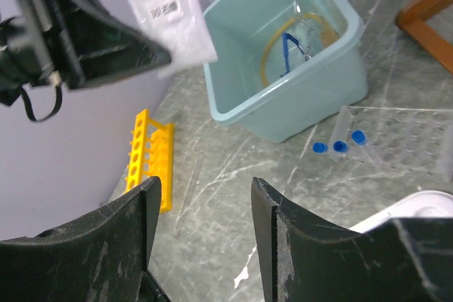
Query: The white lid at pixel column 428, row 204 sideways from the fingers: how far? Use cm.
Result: Around 23.9 cm to the right.
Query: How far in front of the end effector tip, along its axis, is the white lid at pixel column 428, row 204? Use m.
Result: 0.065 m forward.
